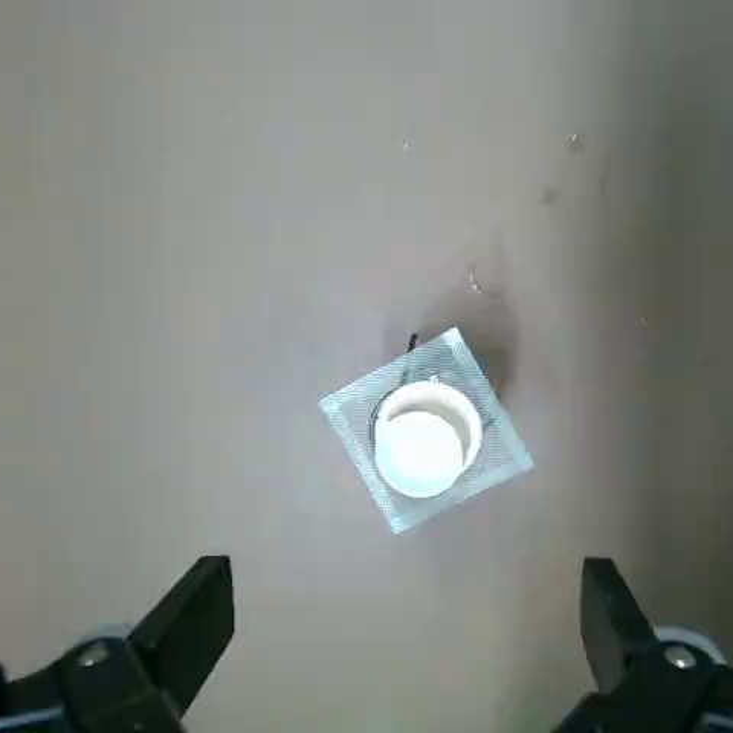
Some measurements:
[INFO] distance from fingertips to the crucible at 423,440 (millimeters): 291
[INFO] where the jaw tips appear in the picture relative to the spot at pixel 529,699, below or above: above
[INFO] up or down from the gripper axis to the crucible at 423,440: down
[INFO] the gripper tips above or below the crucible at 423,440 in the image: below
